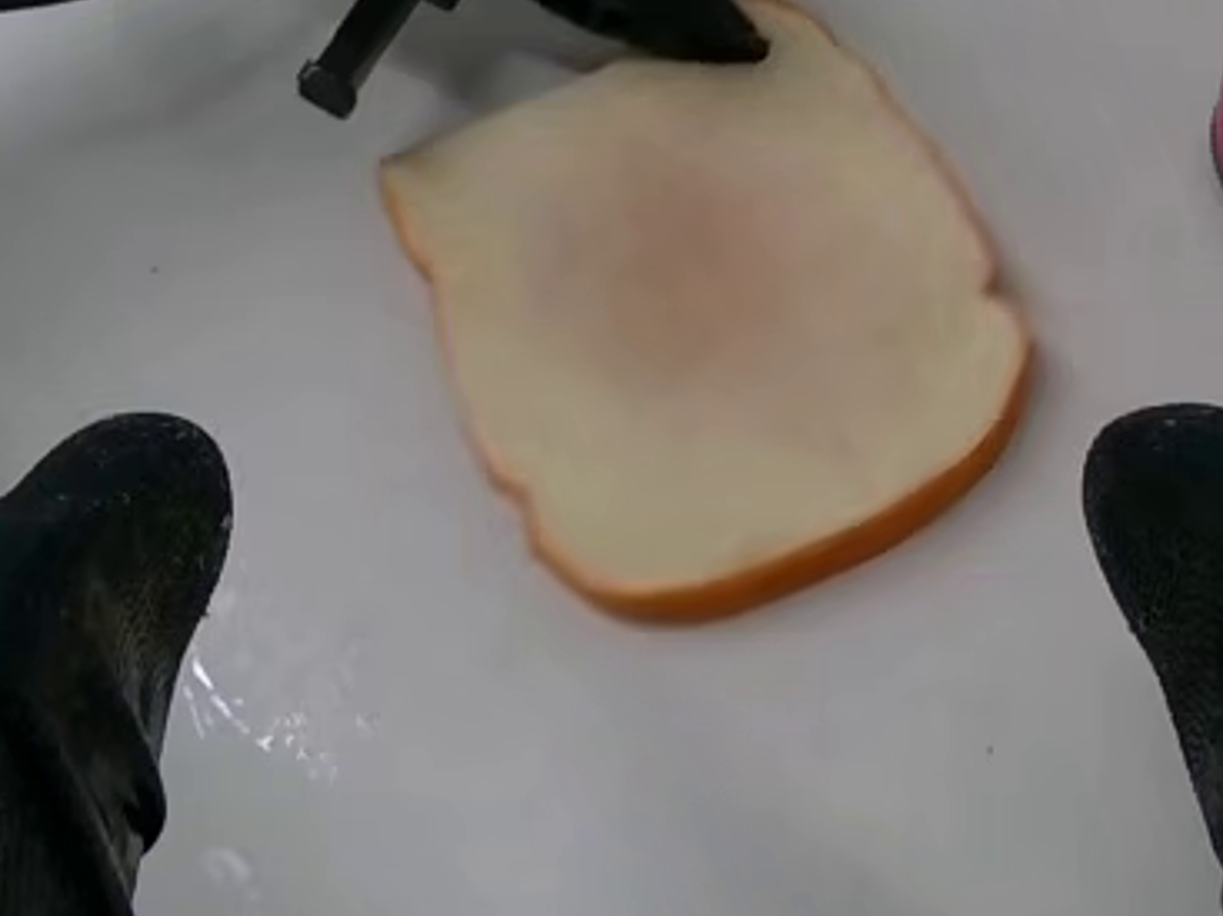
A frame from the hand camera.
In reality, the bread slice @ (x=734, y=351) is 10.3 centimetres wide.
